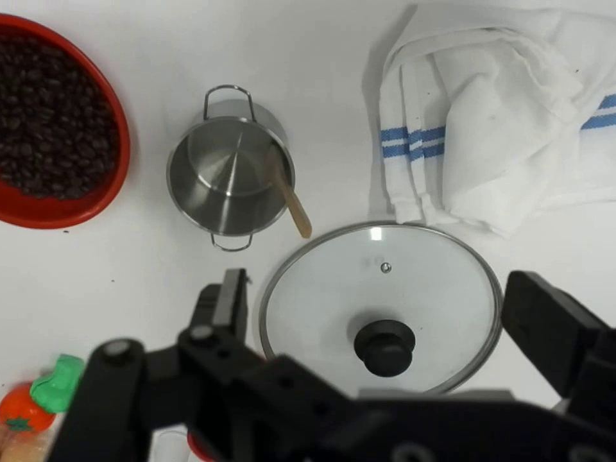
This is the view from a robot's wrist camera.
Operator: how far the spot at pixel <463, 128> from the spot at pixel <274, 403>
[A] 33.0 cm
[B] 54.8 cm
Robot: A
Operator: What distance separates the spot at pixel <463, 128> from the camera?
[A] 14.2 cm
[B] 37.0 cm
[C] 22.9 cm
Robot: B
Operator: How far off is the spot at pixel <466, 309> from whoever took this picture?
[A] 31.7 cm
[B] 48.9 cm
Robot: B
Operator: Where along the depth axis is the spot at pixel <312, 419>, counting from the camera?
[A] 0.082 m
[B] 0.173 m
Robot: A
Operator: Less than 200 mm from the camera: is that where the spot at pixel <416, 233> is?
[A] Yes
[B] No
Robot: B
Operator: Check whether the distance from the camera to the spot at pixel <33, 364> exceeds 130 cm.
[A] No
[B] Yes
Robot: A
